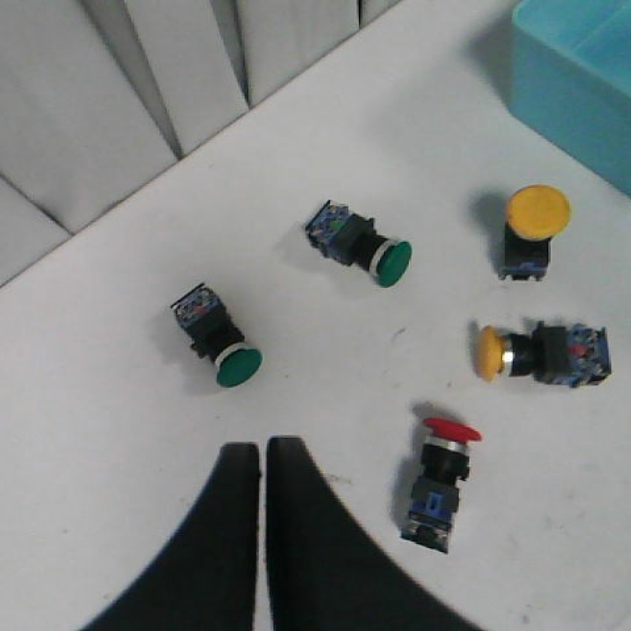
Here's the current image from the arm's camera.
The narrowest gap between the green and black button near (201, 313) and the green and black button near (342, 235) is 8.4 centimeters.
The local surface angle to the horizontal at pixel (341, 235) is 3°.
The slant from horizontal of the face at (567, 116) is 86°.
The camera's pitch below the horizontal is 68°.
